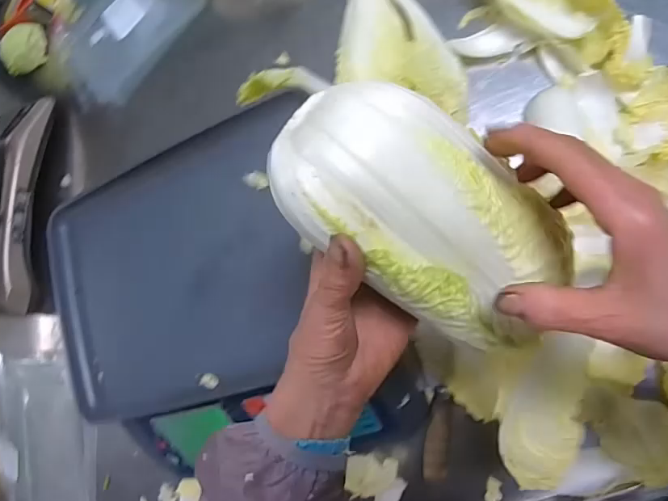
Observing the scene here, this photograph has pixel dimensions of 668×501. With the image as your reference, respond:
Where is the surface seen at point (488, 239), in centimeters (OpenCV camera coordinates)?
(7.2, -0.5, 22.2)

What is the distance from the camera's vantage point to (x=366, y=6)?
51.2 cm

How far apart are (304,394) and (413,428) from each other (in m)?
0.24

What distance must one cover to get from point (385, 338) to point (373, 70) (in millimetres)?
321

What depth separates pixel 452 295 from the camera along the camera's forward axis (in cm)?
22.7

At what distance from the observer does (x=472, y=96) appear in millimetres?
517

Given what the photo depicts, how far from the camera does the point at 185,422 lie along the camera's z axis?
18.74 inches

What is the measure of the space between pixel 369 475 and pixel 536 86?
45.2 cm

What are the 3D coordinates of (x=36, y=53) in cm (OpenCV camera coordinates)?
(-52.8, -35.3, 71.5)

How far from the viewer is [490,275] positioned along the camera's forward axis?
0.23 m

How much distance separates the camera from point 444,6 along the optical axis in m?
0.65

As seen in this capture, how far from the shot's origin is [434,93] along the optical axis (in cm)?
47.8

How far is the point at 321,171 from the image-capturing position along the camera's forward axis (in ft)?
0.71

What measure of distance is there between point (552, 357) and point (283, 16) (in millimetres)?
545

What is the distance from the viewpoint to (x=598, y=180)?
0.18 meters

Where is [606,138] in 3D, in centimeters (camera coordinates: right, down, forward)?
(27.9, -11.7, 44.5)
